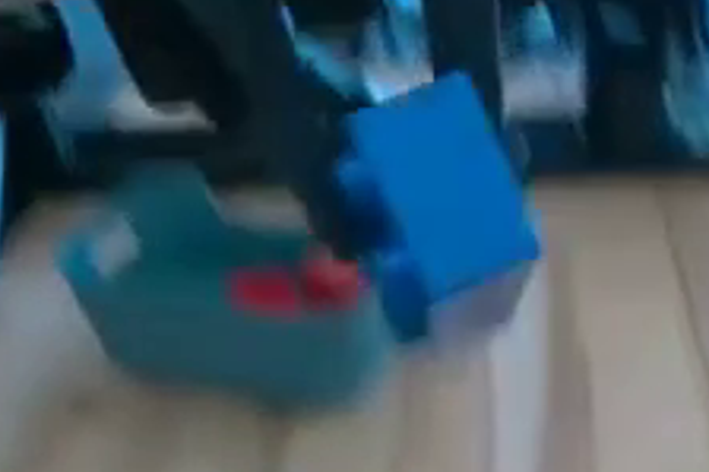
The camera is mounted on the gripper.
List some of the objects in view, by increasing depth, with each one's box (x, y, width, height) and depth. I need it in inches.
- teal bin: [57, 168, 339, 241]; 19.9 in
- red block: [228, 266, 73, 51]; 19.9 in

